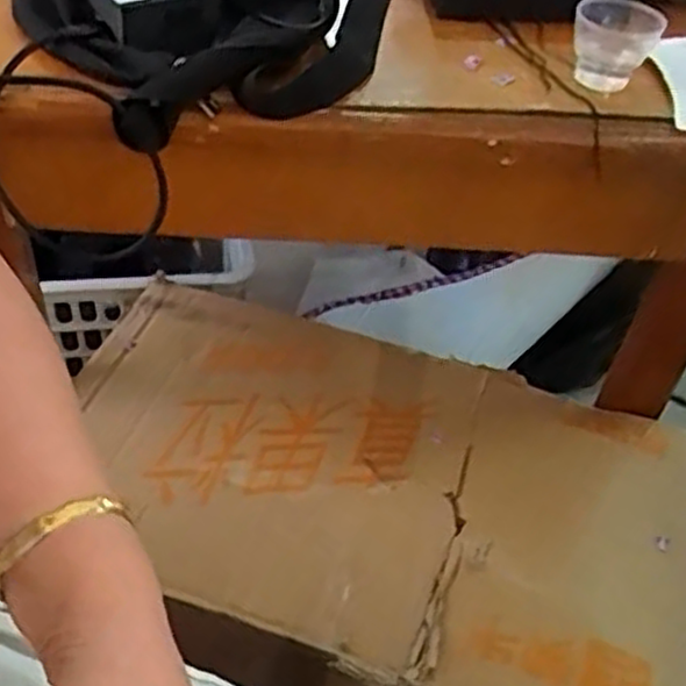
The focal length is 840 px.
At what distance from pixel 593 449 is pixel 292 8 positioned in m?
0.423

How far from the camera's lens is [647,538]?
0.660 metres

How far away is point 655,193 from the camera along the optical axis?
22.60 inches

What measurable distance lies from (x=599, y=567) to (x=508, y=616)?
86 millimetres

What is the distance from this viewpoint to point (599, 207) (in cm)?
58.9

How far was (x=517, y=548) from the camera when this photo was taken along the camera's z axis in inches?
24.86

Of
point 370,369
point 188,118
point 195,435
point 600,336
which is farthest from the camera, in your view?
point 600,336

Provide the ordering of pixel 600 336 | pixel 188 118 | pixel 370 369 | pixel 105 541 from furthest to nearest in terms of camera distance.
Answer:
1. pixel 600 336
2. pixel 370 369
3. pixel 188 118
4. pixel 105 541

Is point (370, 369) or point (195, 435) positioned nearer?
point (195, 435)

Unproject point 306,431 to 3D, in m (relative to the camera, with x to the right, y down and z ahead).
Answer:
(-0.031, 0.075, 0.696)

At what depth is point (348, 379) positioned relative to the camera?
0.747 m

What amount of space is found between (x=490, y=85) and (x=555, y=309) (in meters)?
0.518

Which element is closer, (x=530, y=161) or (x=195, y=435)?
(x=530, y=161)

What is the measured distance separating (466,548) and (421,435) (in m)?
0.115

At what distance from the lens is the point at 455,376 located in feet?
2.502

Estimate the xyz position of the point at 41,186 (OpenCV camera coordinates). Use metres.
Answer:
(-0.206, -0.106, 0.569)

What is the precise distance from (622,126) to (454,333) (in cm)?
59.3

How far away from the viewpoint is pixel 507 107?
1.798 feet

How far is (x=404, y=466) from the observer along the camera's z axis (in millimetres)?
668

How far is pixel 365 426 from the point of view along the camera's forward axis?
703 mm

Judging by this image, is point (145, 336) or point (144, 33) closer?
point (144, 33)

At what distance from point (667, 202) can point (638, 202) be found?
18 mm

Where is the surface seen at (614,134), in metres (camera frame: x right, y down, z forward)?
(0.173, -0.132, 0.549)
